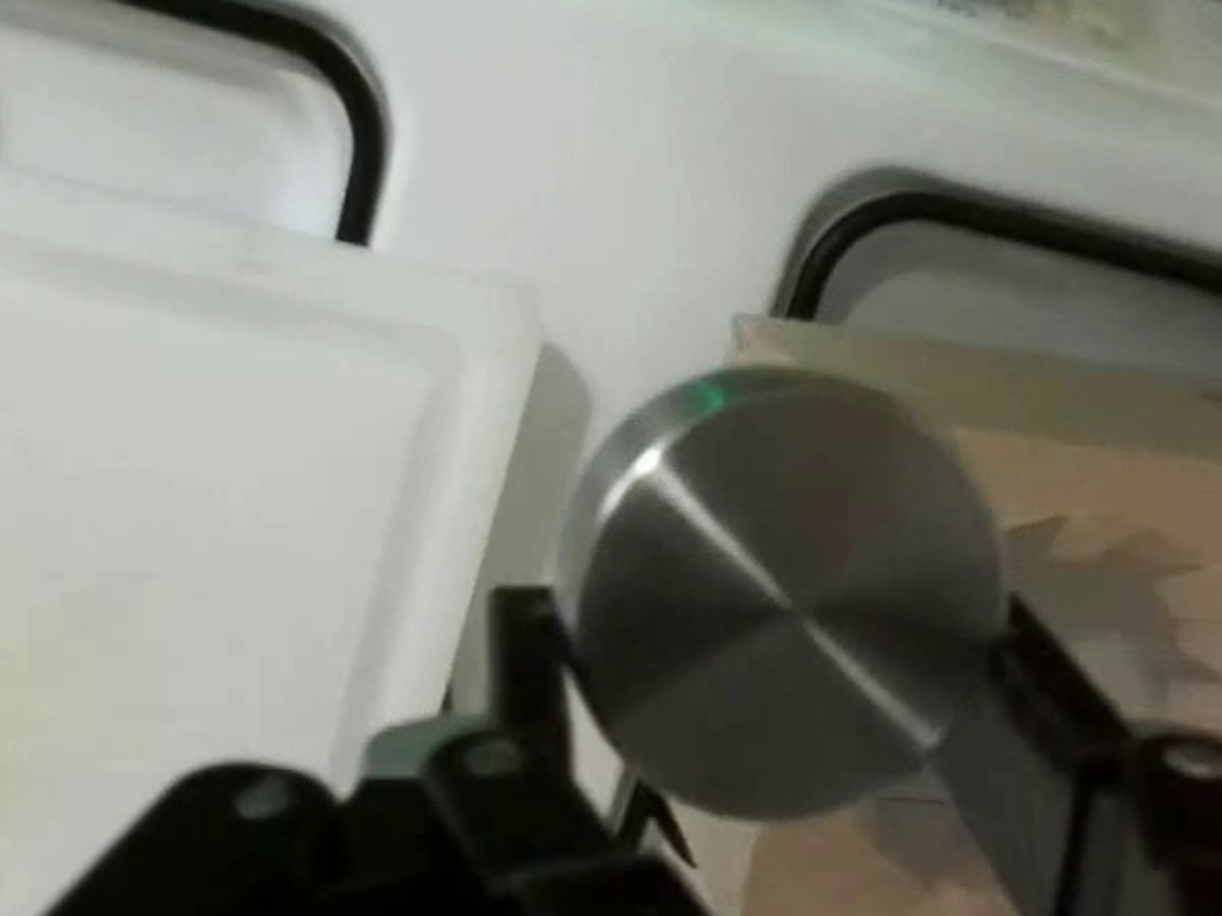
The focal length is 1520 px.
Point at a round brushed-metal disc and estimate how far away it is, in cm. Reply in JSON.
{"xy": [784, 598], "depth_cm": 15.3}
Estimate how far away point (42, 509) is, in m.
0.312
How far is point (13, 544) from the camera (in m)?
0.314
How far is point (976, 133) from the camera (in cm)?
34.8
